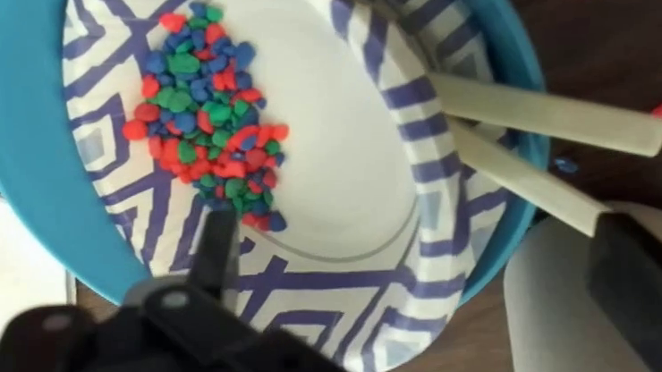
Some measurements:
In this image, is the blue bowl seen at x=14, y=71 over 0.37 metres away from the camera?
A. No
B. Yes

A

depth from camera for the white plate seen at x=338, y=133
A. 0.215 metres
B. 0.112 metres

A

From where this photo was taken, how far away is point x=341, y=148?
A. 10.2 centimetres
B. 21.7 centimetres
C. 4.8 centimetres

B

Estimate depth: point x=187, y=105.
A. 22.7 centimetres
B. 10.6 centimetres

A

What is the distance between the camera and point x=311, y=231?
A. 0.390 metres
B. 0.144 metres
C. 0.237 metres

C

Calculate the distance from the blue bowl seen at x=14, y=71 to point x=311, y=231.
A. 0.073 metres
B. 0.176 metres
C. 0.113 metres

C

